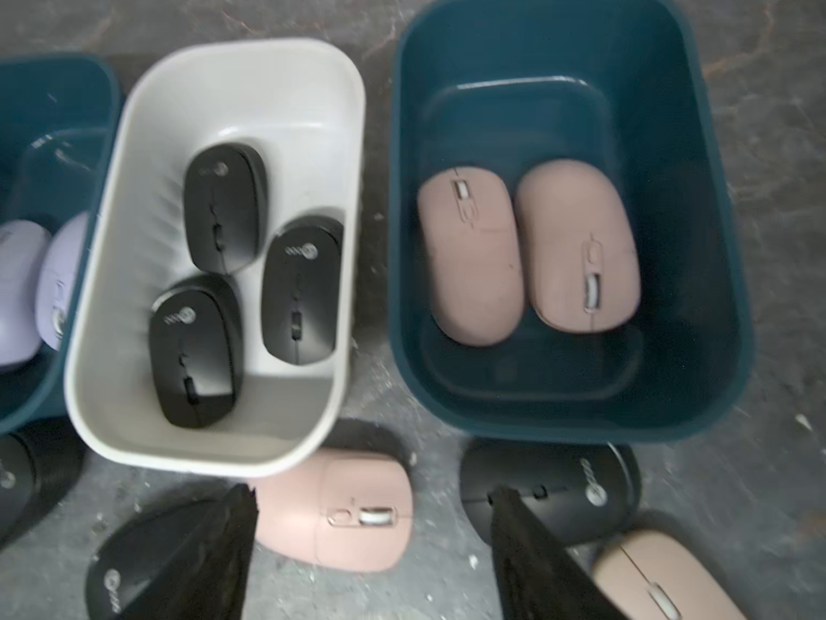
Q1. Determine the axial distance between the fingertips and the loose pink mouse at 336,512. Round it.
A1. About 7 centimetres.

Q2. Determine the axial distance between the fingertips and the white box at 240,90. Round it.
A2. About 24 centimetres.

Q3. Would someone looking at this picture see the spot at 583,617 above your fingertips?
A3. No.

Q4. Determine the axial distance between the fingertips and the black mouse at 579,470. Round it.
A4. About 7 centimetres.

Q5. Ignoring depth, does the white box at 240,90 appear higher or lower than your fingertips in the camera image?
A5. Higher.

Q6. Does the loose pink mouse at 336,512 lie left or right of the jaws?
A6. Left.

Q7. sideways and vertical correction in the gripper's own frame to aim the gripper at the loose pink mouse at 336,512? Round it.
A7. 2 centimetres left, 10 centimetres down.

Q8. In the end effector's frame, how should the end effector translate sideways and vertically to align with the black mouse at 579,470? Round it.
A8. 11 centimetres right, 8 centimetres down.

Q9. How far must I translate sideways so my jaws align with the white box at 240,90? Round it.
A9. 10 centimetres left.

